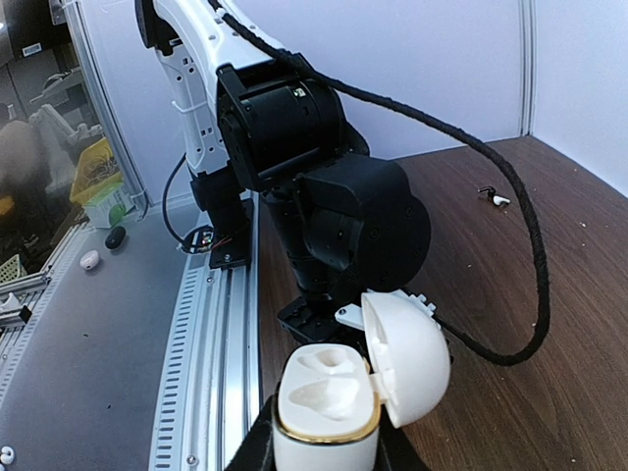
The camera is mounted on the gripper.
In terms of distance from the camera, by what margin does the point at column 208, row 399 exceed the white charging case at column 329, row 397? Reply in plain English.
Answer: by 24.9 cm
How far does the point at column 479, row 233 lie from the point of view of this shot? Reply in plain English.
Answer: 46.7 cm or so.
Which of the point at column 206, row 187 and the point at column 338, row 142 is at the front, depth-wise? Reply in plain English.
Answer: Looks like the point at column 338, row 142.
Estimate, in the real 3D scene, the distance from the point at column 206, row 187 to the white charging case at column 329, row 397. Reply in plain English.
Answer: They're about 46.0 cm apart.
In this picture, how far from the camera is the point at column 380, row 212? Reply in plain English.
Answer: Estimated at 16.5 cm.
